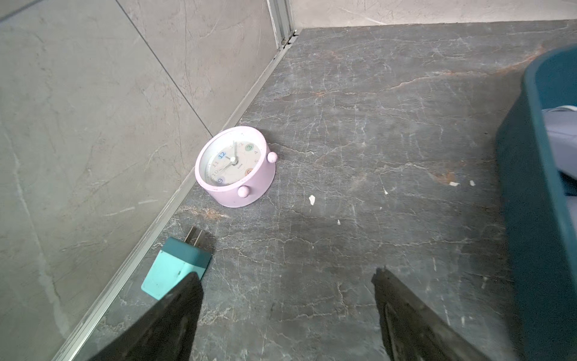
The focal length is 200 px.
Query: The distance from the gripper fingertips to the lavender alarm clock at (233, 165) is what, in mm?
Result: 160 millimeters
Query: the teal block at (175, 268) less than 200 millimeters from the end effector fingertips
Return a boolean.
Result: True
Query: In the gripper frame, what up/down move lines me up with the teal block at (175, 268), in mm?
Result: 64 millimeters down
